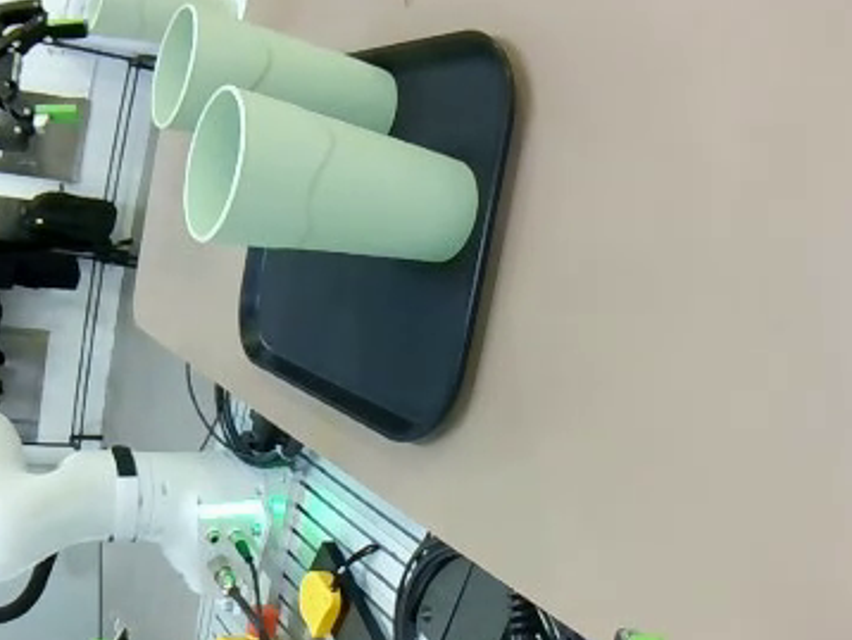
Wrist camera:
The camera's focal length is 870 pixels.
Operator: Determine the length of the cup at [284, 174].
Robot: 6.8 inches.
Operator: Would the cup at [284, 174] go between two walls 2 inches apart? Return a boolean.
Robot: False
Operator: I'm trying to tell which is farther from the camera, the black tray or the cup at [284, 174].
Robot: The black tray.
